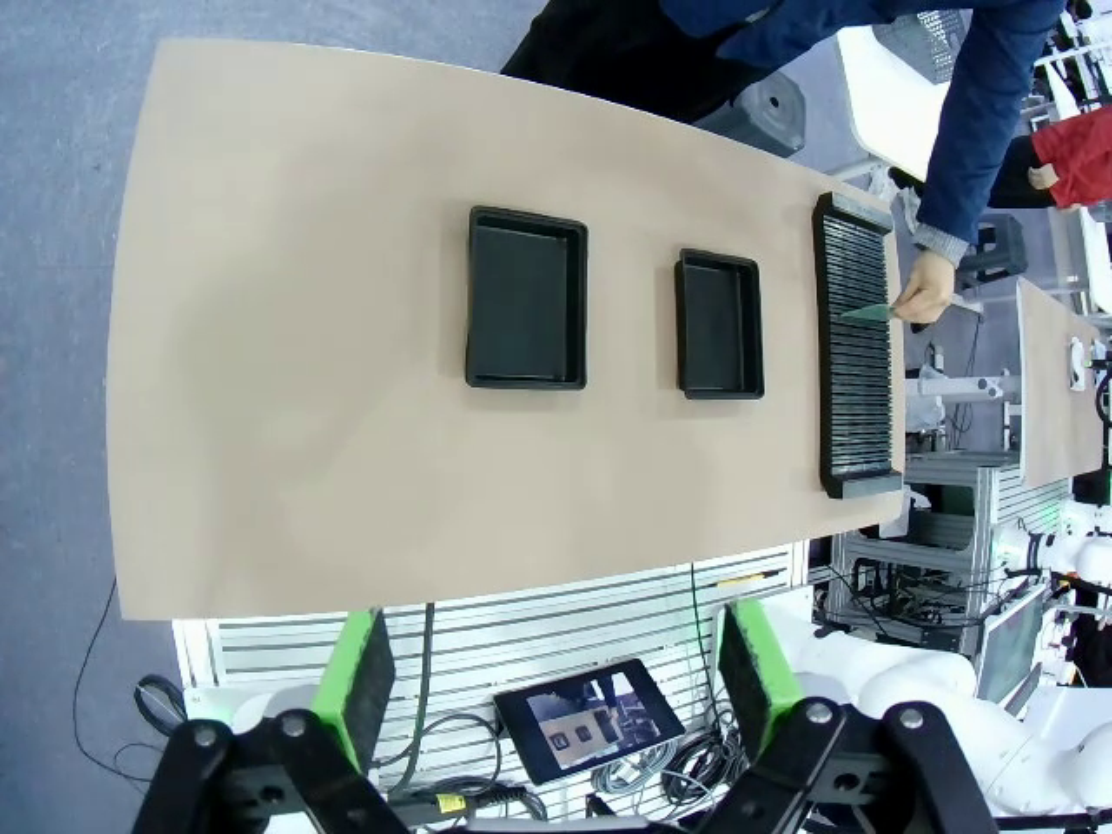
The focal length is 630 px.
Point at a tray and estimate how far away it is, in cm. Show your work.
Position in the image: (527, 261)
Edges: (470, 297), (585, 299)
Size in pixels = √((585 - 470)² + (299 - 297)²) = 115 px
Real size ≈ 12.9 cm
Depth = focal length · real size / size in pixels = 630 · 12.9 / 115 = 70.7 cm
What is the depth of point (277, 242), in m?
0.55
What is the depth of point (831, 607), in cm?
209.4
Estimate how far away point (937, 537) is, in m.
1.95
